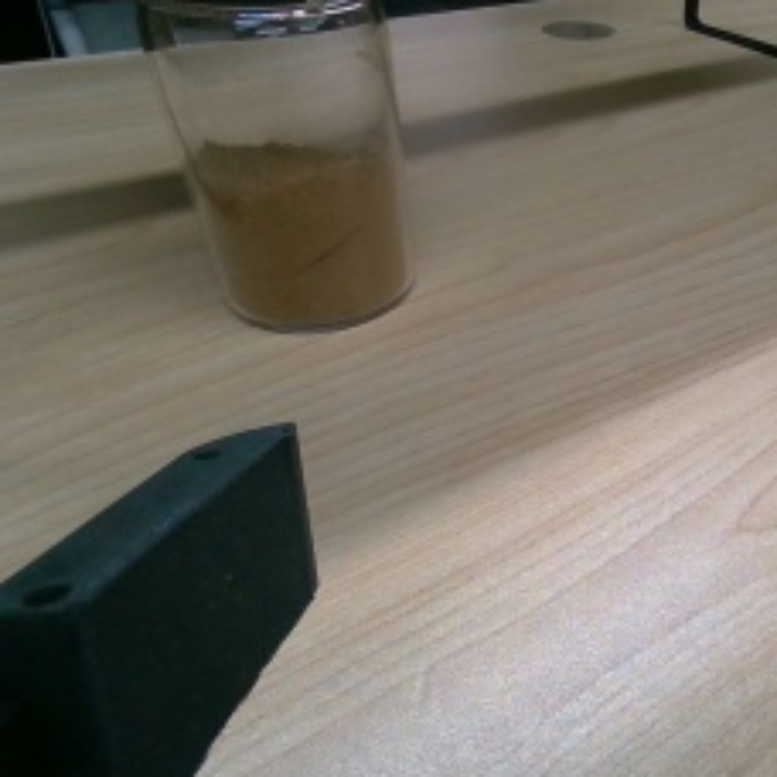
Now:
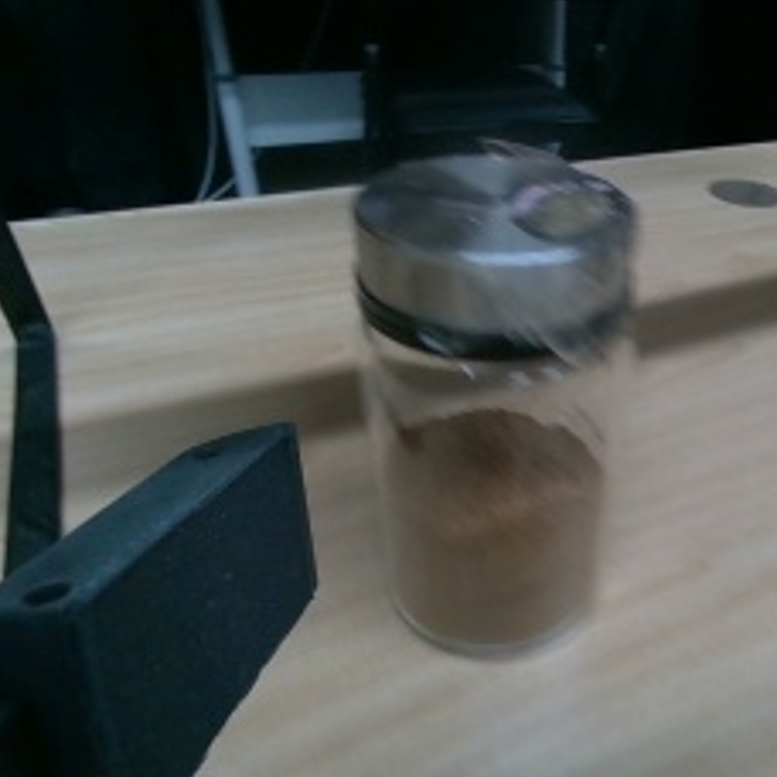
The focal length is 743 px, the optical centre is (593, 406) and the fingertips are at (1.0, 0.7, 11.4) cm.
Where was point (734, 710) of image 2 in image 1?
[518, 344]
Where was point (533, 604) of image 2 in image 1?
[340, 276]
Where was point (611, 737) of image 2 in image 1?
[414, 365]
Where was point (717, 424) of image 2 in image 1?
[530, 182]
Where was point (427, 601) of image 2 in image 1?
[254, 287]
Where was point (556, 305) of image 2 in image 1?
out of view
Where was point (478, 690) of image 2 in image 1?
[300, 350]
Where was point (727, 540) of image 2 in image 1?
[526, 251]
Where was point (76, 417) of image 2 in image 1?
out of view
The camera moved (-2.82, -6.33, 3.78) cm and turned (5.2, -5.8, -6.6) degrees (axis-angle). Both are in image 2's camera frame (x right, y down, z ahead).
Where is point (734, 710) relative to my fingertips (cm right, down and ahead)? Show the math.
In image 1: (518, 344)
Lens distortion: small
With the camera's turn undone = (518, 344) rotated by (-5.2, 5.8, 6.6) degrees = (597, 408)
Disparity in y = 408 - 710 = -302 px
Pixels from centre = 408 - 406 = 2 px
Depth = (focal length * move down - pixels from centre * move ahead) / disparity = (743 * (-6.33) - 2 * 3.78) / (-302) = (-4703.19 - 7.56) / (-302) = -4710.75 / (-302) = 15.6 cm
Right of the camera = (x - centre x) * depth / focal length = (734 - 593) * 15.6 / 743 = 3.0 cm
Down from the camera = (y - centre y) * depth / focal length = (710 - 406) * 15.6 / 743 = 6.4 cm
Offset = (right, down, depth) - fingertips = (3.0, 6.4, 15.6) - (1.0, 0.7, 11.4) = (2.0, 5.7, 4.2) cm
Would closing now pinch that exact spot? no
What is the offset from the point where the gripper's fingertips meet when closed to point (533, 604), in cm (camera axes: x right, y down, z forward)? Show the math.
In image 1: (340, 276)
Lens distortion: small
With the camera's turn undone = (340, 276) rotated by (-5.2, 5.8, 6.6) degrees = (436, 324)
Disparity in y = 324 - 604 = -280 px
Pixels from centre = 324 - 406 = -82 px
Depth = (focal length * move down - pixels from centre * move ahead) / disparity = (743 * (-6.33) - (-82) * 3.78) / (-280) = (-4703.19 - (-309.96)) / (-280) = -4393.23 / (-280) = 15.7 cm
Right of the camera = (x - centre x) * depth / focal length = (533 - 593) * 15.7 / 743 = -1.3 cm
Down from the camera = (y - centre y) * depth / focal length = (604 - 406) * 15.7 / 743 = 4.2 cm
Offset = (right, down, depth) - fingertips = (-1.3, 4.2, 15.7) - (1.0, 0.7, 11.4) = (-2.3, 3.5, 4.3) cm
Would closing now pinch that exact spot? no
